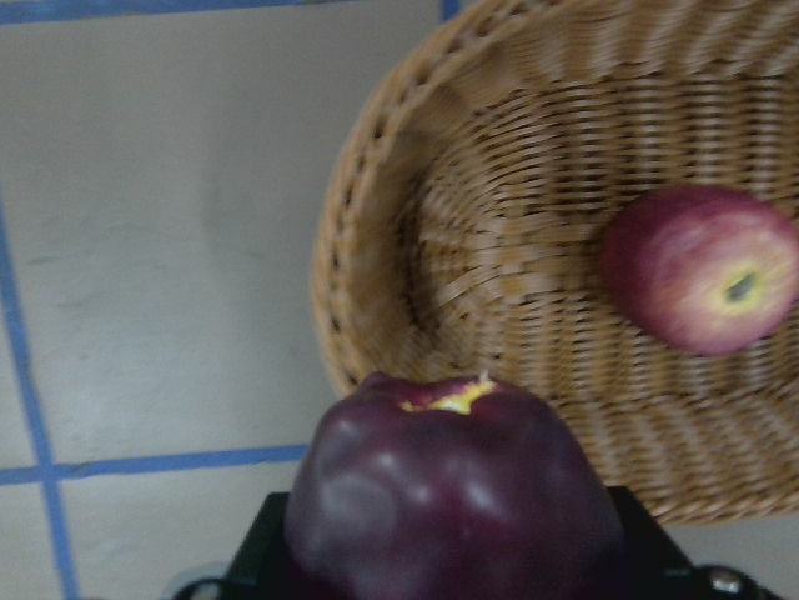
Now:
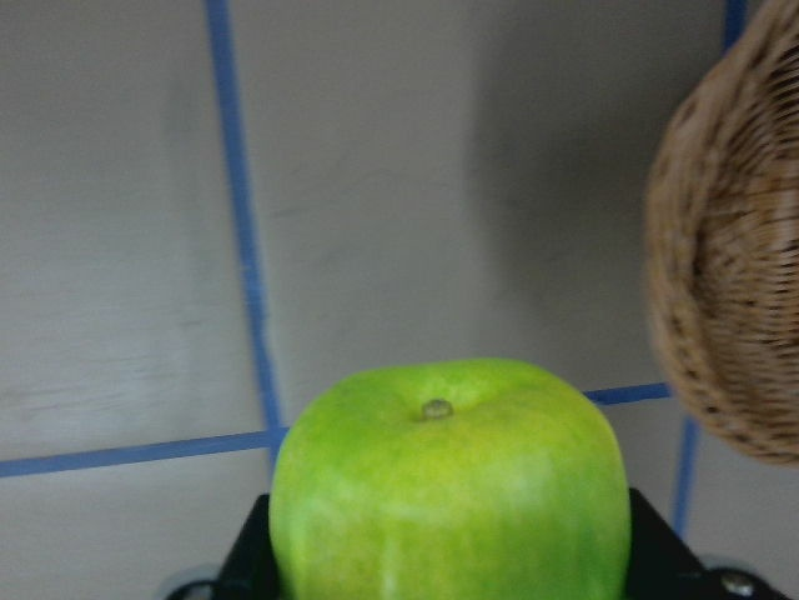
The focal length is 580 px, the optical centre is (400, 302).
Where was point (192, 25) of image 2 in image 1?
out of view
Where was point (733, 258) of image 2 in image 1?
[468, 312]
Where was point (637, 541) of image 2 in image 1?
on the gripper
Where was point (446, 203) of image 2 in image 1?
[191, 254]
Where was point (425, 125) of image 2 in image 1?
[163, 183]
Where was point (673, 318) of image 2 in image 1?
[342, 366]
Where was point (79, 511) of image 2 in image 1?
out of view
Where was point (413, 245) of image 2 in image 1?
[163, 293]
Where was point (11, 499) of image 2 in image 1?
out of view
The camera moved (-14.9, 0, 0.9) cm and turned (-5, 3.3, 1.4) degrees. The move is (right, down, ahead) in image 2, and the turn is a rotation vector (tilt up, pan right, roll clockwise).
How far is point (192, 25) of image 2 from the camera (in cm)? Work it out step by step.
Match in image 1: out of view, so can't triangulate
Depth by eye ~ 24.6 cm
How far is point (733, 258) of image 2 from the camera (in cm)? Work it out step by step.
Match in image 1: (468, 312)
Lens distortion: small
Without the rotation = (468, 312) rotated by (5, -3.3, -1.4) degrees = (434, 260)
Disparity in x = 434 - 733 = -299 px
Pixels from centre = 434 - 400 = 34 px
Depth = (focal length * move right - pixels from centre * move ahead) / disparity = (580 * (-14.9) - 34 * 0.9) / (-299) = (-8642 - 30.6) / (-299) = -8672.6 / (-299) = 29.0 cm
